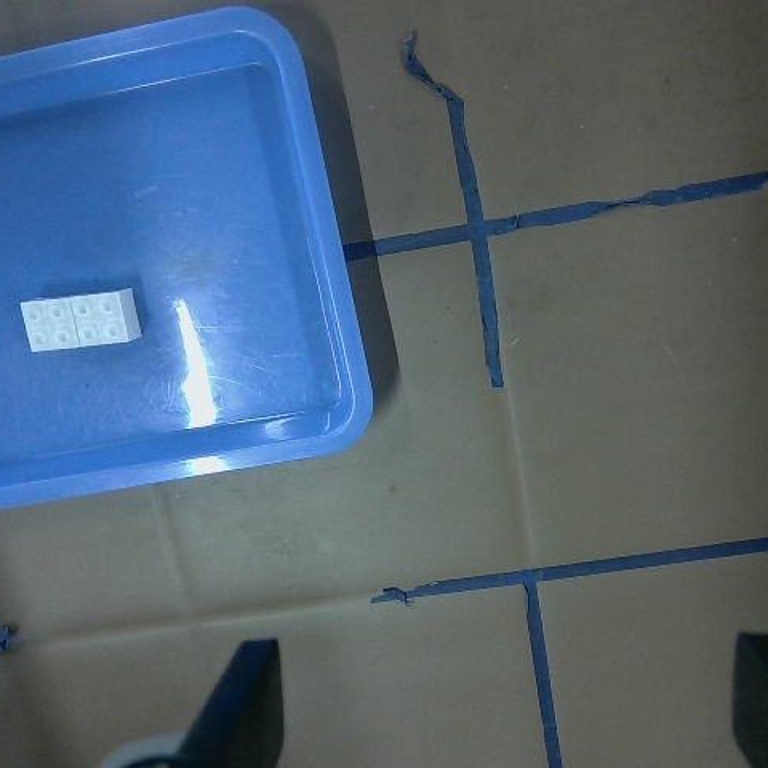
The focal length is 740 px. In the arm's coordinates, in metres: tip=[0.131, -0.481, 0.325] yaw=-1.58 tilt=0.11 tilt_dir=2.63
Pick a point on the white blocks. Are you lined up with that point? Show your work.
White blocks: pixel (80, 320)
Going straight down, the gripper lands at: (493, 380)
Gap right in the image ≈ -0.257 m
Gap up in the image ≈ 0.043 m
Image right, in the arm's axes = (cos(yaw), sin(yaw)) = (cos(-1.58), sin(-1.58)) = (-0.009, -1.000)
Image up, in the arm's axes = (-sin(yaw), cos(yaw)) = (1.000, -0.009)
Move = gap right × image right + gap up × image up = -0.257 × (-0.009, -1.000) + 0.043 × (1.000, -0.009) = (0.045, 0.257) m
Goal = tip + move = (0.131, -0.481) + (0.045, 0.257) = (0.176, -0.224) m
Length of the move = √(0.045² + 0.257²) = 0.261 m
Lined up (within 0.02 m)? 0.261 ≥ 0.02, so no
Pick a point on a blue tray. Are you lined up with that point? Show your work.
Blue tray: pixel (253, 160)
Going straight down, the gripper lands at: (493, 380)
Gap right in the image ≈ -0.146 m
Gap up in the image ≈ 0.139 m
Image right, in the arm's axes = (cos(yaw), sin(yaw)) = (cos(-1.58), sin(-1.58)) = (-0.009, -1.000)
Image up, in the arm's axes = (-sin(yaw), cos(yaw)) = (1.000, -0.009)
Move = gap right × image right + gap up × image up = -0.146 × (-0.009, -1.000) + 0.139 × (1.000, -0.009) = (0.140, 0.145) m
Goal = tip + move = (0.131, -0.481) + (0.140, 0.145) = (0.271, -0.336) m
Length of the move = √(0.140² + 0.145²) = 0.202 m
Lined up (within 0.02 m)? 0.202 ≥ 0.02, so no
